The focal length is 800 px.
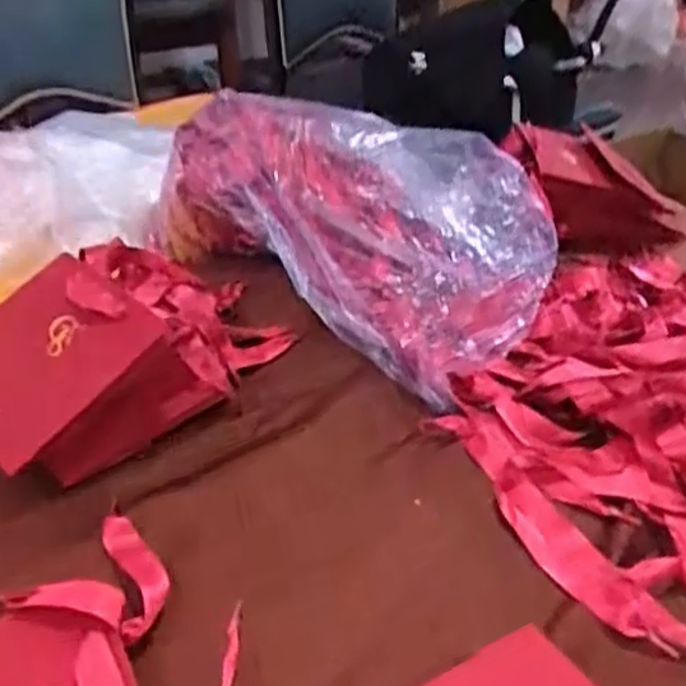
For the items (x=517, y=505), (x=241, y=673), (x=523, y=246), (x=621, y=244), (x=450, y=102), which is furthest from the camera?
(x=450, y=102)

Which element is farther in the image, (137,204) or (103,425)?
(137,204)

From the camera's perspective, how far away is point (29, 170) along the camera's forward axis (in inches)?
33.89

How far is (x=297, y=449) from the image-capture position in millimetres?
586

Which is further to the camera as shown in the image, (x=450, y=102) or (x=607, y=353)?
(x=450, y=102)

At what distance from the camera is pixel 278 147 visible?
0.77 metres

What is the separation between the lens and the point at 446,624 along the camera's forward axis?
1.615 feet

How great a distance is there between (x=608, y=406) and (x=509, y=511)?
0.375 ft

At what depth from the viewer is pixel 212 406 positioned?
1.997 feet

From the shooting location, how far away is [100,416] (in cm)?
54.6

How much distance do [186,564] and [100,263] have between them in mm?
243

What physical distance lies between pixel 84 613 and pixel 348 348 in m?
0.33

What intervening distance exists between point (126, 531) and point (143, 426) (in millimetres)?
97

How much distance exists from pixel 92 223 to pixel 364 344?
397mm

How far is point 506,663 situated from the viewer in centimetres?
40.7

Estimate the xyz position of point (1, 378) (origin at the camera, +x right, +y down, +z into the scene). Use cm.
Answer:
(-24.4, 2.5, 57.7)

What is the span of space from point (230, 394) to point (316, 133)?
28.2cm

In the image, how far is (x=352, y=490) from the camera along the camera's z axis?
0.56 meters

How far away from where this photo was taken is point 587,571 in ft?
1.62

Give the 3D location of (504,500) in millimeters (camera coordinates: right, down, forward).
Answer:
(108, 105, 532)

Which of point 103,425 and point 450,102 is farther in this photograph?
point 450,102

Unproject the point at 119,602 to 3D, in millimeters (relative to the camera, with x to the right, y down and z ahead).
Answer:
(-123, 143, 442)

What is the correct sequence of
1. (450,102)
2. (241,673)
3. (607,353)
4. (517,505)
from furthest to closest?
(450,102) > (607,353) > (517,505) > (241,673)
